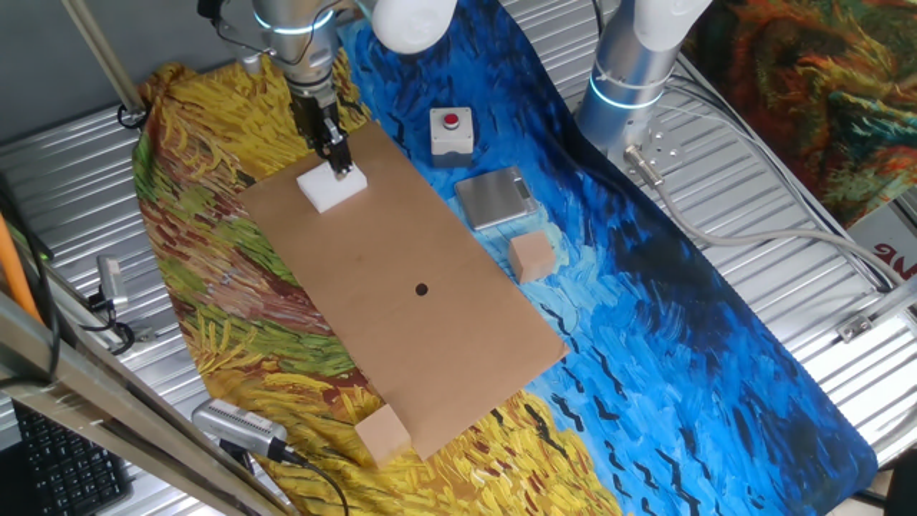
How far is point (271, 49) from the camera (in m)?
0.869
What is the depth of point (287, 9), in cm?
79.8
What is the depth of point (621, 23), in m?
0.973
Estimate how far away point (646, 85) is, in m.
1.040
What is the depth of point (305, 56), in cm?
86.6
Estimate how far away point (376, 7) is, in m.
0.750
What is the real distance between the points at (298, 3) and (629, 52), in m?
0.489
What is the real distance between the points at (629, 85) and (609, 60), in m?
0.050
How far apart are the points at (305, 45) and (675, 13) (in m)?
0.504
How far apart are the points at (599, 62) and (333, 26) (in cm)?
43.3
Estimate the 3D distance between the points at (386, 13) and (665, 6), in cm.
39.8
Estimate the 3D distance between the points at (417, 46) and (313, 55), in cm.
16.3
